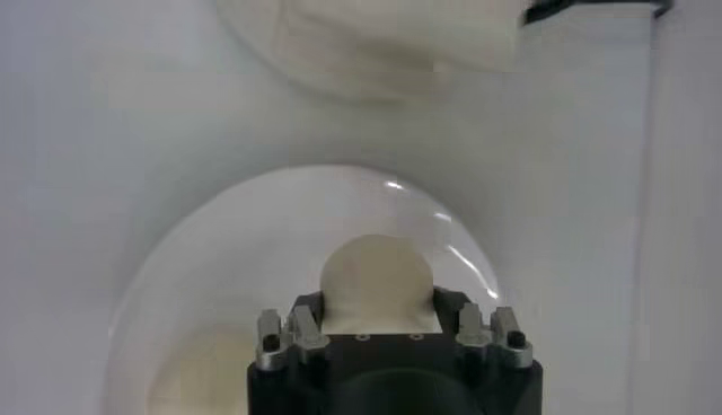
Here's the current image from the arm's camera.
**Question:** Let me know the depth of the spot at pixel <483, 279>. Reply in plain English.
**Answer:** Approximately 31.8 cm.

**Question:** What's the distance to the spot at pixel <663, 183> from the camera position? Reply in plain English.
**Answer:** 37.4 cm.

**Question:** the depth at the spot at pixel <622, 369>? Reply in plain English.
**Answer:** It's about 38.0 cm away.

**Question:** What is the depth value of the spot at pixel <27, 51>? Reply in plain English.
**Answer:** Somewhere near 25.8 cm.

**Question:** distance camera the spot at pixel <272, 18>
Reply in plain English.
**Answer:** Close to 29.2 cm.

**Question:** How far is the spot at pixel <295, 133> from where the picture was taken? Reply in plain English.
**Answer:** That's 30.1 cm.

